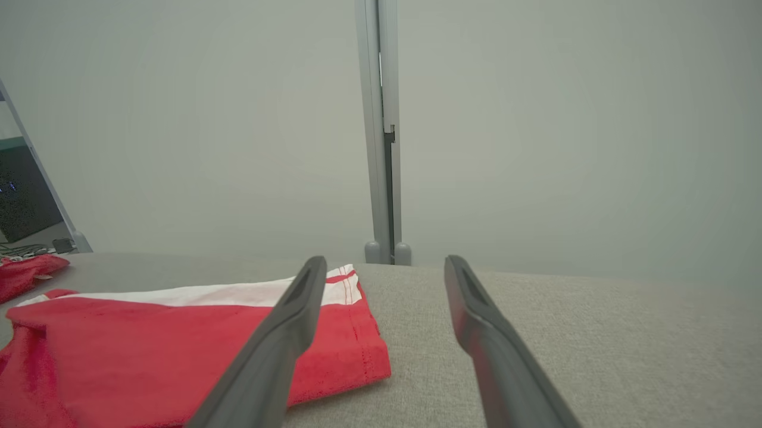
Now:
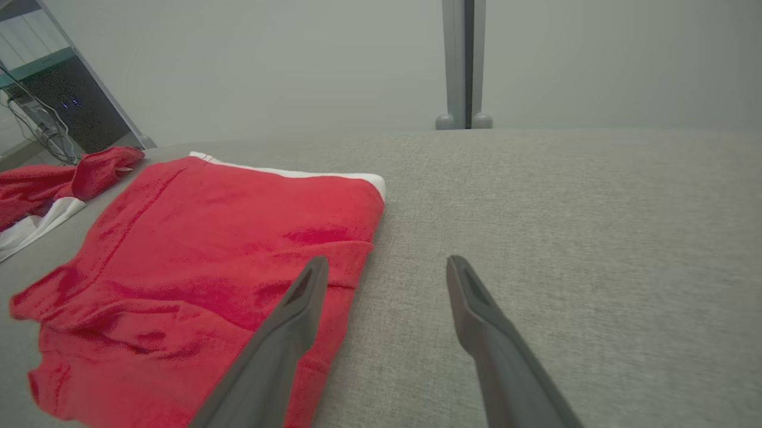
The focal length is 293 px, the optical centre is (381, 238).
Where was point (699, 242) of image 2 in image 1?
hidden
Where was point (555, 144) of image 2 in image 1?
[432, 286]
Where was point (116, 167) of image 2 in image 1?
[35, 275]
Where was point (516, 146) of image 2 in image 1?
[403, 286]
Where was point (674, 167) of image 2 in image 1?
[510, 311]
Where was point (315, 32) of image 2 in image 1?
[265, 168]
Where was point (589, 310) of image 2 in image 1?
out of view
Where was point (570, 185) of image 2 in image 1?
[433, 325]
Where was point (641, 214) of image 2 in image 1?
hidden
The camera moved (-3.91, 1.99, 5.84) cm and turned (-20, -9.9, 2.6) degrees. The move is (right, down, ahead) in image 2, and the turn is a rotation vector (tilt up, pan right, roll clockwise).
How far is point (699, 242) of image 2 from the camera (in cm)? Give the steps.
In image 1: hidden, so can't triangulate
Depth by eye ≈ 15.3 cm
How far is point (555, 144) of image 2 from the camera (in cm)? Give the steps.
In image 1: (432, 286)
Lens distortion: small
With the camera's turn undone = (432, 286) rotated by (20, 9.9, -2.6) degrees = (487, 179)
Shift in x = 487 - 555 = -68 px
Pixels from centre = 487 - 381 = 106 px
Depth = (focal length * move right - pixels from centre * move ahead) / shift = (293 * (-3.91) - 106 * 5.84) / (-68) = (-1145.63 - 619.04) / (-68) = -1764.67 / (-68) = 26.0 cm
